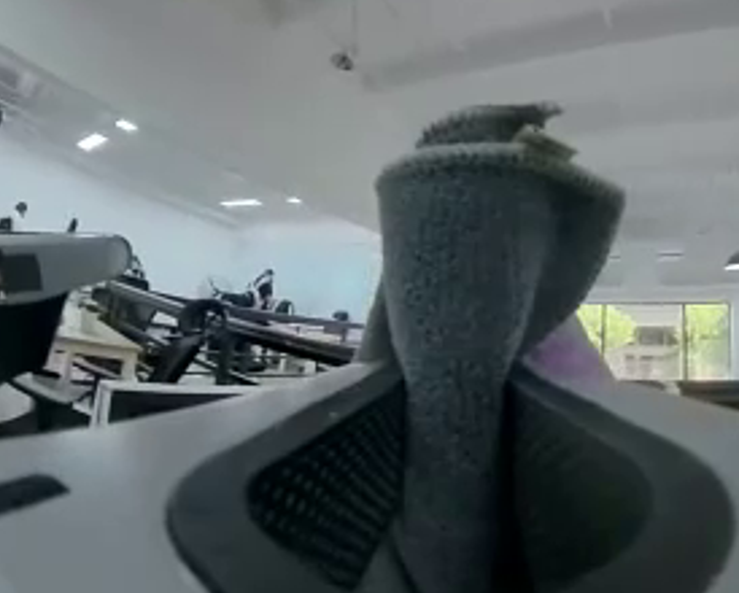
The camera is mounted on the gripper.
| spatial distance the cloth at 481,324 to the spot at pixel 314,141 | 4.7 metres |
| d(the spot at pixel 672,103, the spot at pixel 292,225) | 5.8 metres |
| the cloth at 481,324/the spot at pixel 322,308 farther from lens | the spot at pixel 322,308 |
